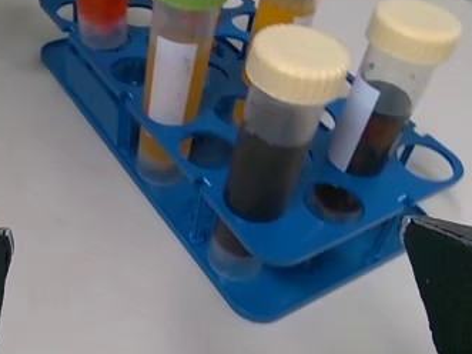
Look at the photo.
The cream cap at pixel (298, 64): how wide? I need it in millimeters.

33 mm

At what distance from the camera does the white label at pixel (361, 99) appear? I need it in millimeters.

244 mm

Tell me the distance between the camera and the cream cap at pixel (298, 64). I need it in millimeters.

188 mm

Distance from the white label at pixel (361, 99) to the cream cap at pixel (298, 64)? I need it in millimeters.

70 mm

